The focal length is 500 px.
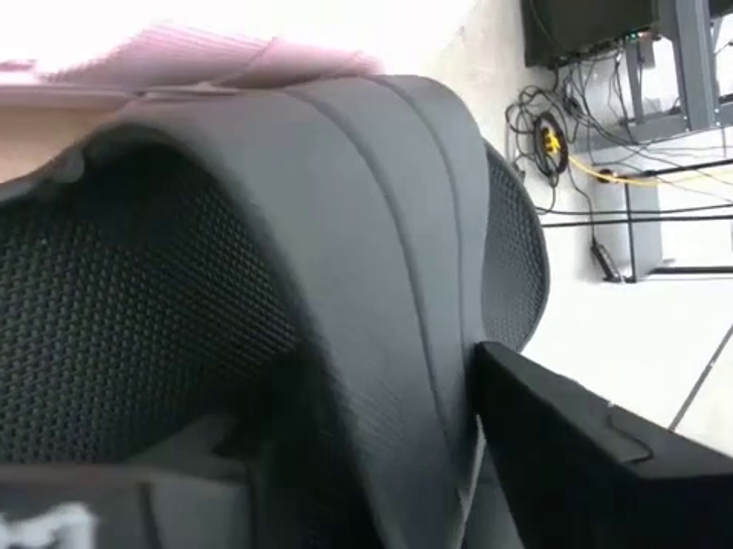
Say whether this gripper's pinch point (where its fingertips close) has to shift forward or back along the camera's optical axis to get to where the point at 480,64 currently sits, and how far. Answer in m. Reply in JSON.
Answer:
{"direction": "forward", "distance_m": 1.796}

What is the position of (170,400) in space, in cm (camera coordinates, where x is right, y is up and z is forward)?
(-4.4, -2.9, 11.0)

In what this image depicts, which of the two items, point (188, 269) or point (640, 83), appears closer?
point (188, 269)

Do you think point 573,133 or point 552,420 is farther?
point 573,133

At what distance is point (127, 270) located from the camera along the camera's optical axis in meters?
0.102

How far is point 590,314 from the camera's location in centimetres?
243.6

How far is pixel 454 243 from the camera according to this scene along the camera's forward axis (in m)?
0.104

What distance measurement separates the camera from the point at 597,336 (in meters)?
2.478

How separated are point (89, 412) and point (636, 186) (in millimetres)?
2824

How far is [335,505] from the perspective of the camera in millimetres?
89

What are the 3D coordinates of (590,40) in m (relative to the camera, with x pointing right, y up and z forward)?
(0.878, 0.922, 1.964)

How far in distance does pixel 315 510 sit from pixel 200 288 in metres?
0.053

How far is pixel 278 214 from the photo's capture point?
0.072 metres

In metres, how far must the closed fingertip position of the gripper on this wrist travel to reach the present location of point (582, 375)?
2.519

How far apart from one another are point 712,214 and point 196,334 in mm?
2883

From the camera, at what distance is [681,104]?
205.8 cm

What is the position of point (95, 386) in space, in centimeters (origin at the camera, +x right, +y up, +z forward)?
(-5.7, -2.4, 10.1)

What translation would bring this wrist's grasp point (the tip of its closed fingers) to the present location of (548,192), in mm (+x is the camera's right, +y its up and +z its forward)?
(797, 380, 2097)

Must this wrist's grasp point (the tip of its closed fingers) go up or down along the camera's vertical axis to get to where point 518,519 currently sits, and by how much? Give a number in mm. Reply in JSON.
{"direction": "down", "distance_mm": 23}

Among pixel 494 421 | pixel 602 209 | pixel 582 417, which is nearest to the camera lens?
pixel 582 417

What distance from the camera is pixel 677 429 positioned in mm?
3113

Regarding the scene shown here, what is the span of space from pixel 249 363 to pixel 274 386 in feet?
0.125

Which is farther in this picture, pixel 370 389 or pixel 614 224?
pixel 614 224

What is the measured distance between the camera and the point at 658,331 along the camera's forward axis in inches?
117.71

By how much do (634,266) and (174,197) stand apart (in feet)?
9.265

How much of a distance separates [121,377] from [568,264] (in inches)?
94.96

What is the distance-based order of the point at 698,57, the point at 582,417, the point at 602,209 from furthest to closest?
the point at 602,209
the point at 698,57
the point at 582,417
